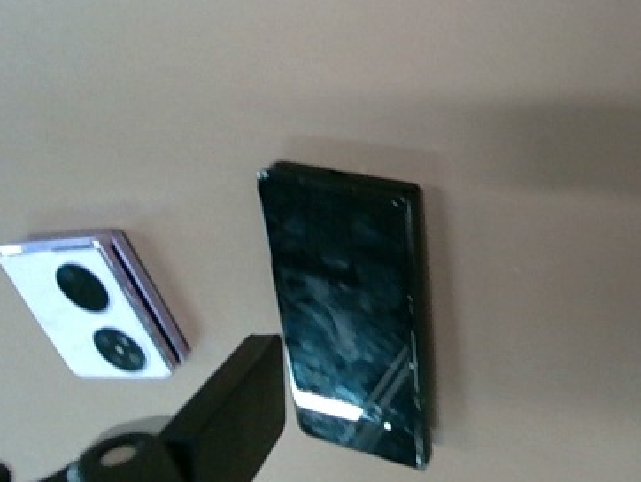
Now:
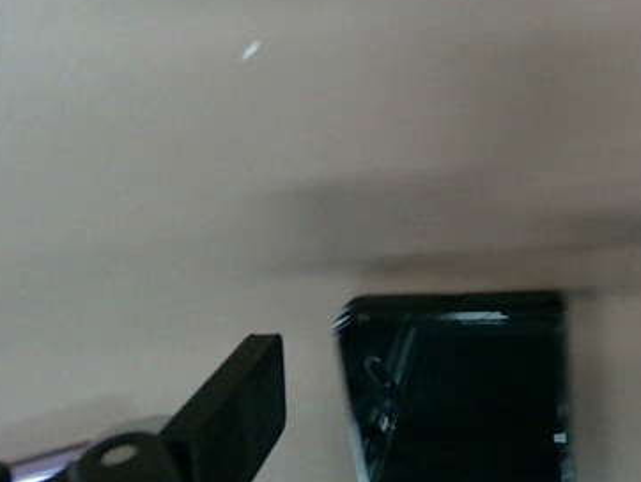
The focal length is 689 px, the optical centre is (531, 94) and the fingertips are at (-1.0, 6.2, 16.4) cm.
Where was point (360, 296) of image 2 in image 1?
[281, 161]
